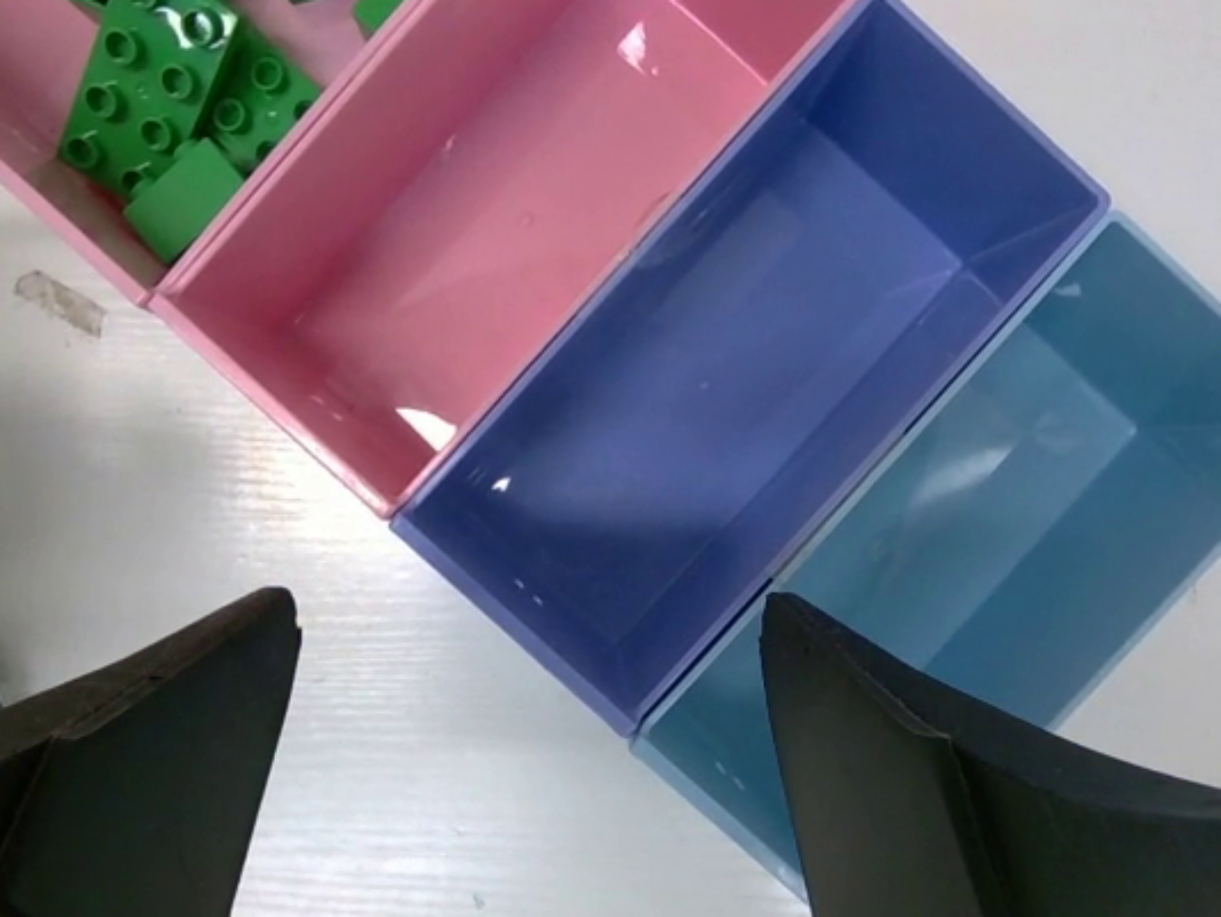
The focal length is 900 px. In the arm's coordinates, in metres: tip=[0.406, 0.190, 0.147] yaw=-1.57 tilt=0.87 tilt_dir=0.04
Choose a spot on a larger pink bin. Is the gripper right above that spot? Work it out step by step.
Larger pink bin: at (485, 156)
Spot straight below the gripper: (559, 559)
Offset right in the picture ≈ -0.023 m
Offset up in the picture ≈ 0.122 m
Picture right, in the arm's axes = (cos(yaw), sin(yaw)) = (cos(-1.57), sin(-1.57)) = (0.001, -1.000)
Picture up, in the arm's axes = (-sin(yaw), cos(yaw)) = (1.000, 0.001)
Move = offset right * picture right + offset up * picture up = -0.023 * (0.001, -1.000) + 0.122 * (1.000, 0.001) = (0.122, 0.023) m
Target = tip + move = (0.406, 0.190) + (0.122, 0.023) = (0.528, 0.213) m
Distance to move = sqrt(0.122^2 + 0.023^2) = 0.124 m
Lined up (within 0.02 m)? 0.124 >= 0.02, so no
